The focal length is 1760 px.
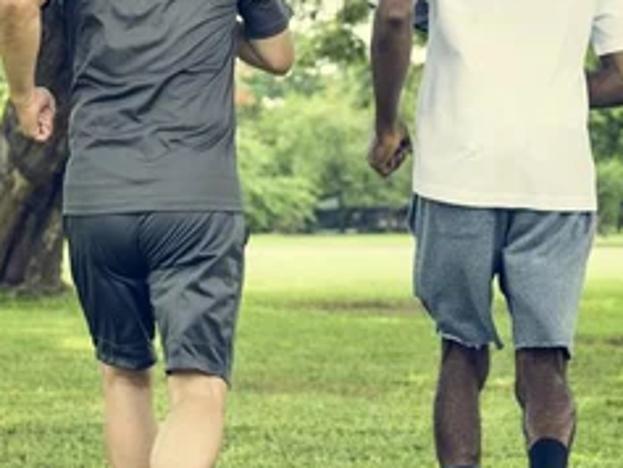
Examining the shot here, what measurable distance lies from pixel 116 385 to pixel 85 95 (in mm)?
794

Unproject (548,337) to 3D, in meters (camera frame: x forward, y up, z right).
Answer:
(4.67, -0.28, 0.63)

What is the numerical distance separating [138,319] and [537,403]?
109cm

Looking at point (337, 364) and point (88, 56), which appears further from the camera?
point (337, 364)

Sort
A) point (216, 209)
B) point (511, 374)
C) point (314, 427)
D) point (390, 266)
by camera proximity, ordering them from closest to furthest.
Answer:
point (216, 209)
point (314, 427)
point (511, 374)
point (390, 266)

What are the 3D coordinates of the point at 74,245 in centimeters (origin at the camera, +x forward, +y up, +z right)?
(459, -3, -61)

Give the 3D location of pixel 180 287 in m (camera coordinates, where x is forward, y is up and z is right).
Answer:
(4.53, -0.14, -0.33)

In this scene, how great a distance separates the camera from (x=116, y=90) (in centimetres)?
453

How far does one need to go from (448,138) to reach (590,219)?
477 mm

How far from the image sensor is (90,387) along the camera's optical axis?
11.1m

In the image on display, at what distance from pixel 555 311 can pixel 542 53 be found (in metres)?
0.69

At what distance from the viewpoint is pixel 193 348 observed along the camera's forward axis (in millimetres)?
4547

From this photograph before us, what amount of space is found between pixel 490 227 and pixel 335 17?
20.0 metres

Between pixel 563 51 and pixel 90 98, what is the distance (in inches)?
49.8

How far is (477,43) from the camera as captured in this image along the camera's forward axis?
4676mm

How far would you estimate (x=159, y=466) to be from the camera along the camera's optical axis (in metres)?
4.55

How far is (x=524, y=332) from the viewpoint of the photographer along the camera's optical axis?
470 cm

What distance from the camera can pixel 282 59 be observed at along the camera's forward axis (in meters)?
4.81

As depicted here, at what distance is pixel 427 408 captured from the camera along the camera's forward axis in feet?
32.0

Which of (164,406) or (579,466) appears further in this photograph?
(164,406)

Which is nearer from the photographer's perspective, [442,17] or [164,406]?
[442,17]

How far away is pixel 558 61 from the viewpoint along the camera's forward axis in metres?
4.70

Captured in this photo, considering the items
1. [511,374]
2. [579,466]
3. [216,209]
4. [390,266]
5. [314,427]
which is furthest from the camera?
[390,266]
